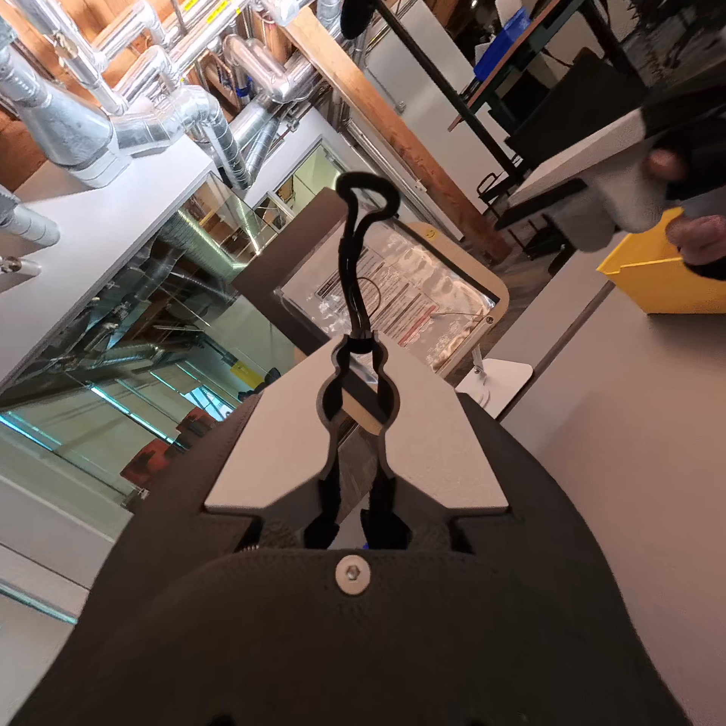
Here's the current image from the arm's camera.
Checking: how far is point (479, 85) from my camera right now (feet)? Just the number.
6.6
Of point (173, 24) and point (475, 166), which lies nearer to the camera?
point (173, 24)
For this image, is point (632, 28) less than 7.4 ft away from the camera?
no
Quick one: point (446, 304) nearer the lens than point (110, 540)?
yes
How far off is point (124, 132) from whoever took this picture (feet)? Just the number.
6.8
